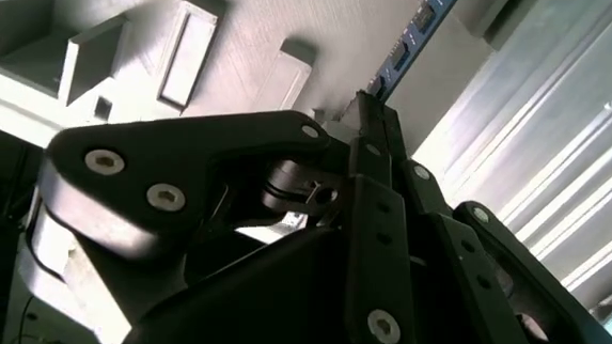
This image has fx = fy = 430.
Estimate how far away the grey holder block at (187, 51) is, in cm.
18.0
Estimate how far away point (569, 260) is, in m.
0.280
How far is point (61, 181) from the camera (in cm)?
6.8
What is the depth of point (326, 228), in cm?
9.2
